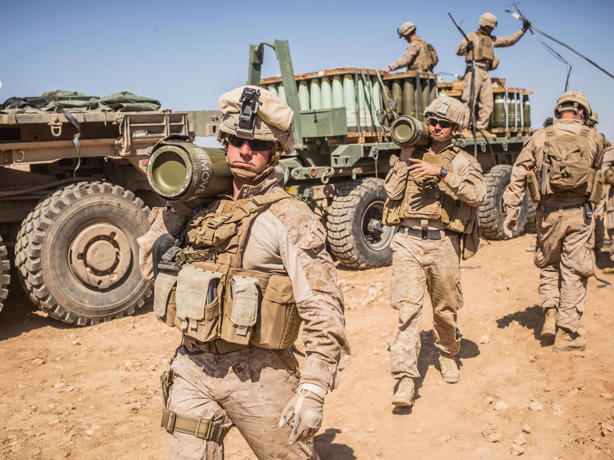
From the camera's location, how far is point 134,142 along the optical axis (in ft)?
22.1

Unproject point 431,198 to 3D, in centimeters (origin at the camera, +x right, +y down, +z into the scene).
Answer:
(97, -24, 454)

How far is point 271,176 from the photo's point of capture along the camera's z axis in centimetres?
263

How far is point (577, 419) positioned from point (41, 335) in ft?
17.0

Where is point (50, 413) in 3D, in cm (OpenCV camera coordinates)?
(-193, 138, 444)

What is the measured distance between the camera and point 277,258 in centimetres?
242

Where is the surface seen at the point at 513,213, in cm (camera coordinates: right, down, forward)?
(191, -15, 538)

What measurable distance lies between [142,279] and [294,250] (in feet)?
15.7

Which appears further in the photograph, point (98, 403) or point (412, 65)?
point (412, 65)

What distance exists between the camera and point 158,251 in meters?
2.53

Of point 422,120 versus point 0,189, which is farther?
point 422,120

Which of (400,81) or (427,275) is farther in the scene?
(400,81)

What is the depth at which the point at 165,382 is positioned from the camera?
8.58 feet

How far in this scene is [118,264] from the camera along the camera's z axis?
666cm

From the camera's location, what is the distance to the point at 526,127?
1222 cm

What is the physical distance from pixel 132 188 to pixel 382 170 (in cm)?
393

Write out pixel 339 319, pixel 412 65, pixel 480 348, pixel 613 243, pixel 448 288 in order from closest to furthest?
pixel 339 319
pixel 448 288
pixel 480 348
pixel 613 243
pixel 412 65

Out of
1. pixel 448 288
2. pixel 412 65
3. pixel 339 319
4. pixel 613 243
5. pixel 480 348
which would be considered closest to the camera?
pixel 339 319

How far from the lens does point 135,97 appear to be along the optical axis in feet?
23.2

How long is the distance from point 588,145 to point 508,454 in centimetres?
297

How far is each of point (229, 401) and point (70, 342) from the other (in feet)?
13.7

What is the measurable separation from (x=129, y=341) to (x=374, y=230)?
4011 millimetres

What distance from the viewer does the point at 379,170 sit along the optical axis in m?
9.25
